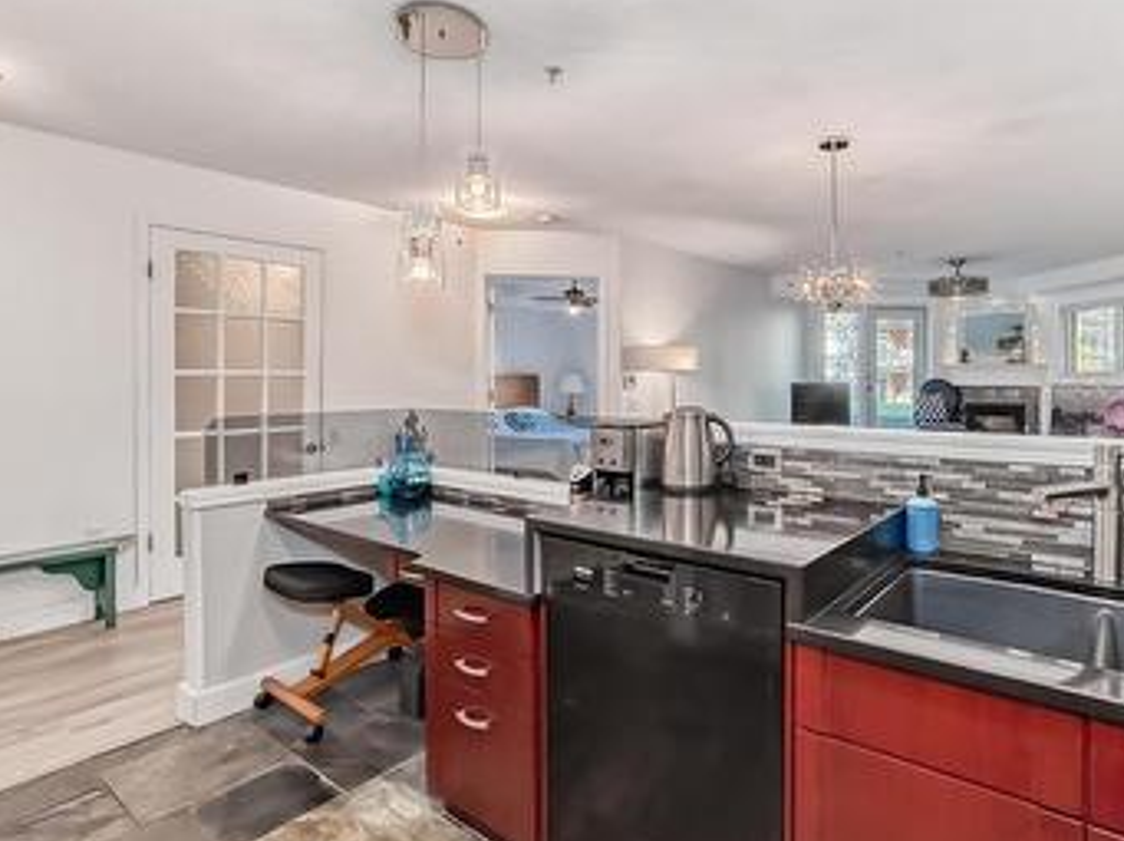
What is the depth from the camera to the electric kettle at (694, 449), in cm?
205.5
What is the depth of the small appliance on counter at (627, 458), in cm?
214.1
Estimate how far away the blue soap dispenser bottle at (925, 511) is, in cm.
169.6
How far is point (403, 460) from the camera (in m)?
2.79
